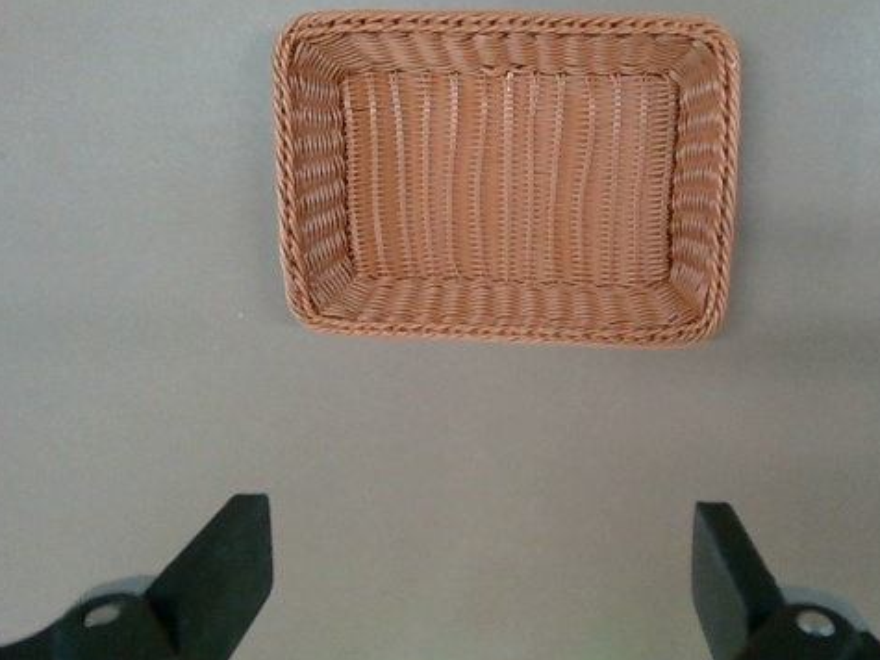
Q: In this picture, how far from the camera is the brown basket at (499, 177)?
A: I'd say 0.599 m.
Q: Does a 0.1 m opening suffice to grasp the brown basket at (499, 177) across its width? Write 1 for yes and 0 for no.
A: 0
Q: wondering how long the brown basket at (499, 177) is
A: It comes to about 0.345 m.
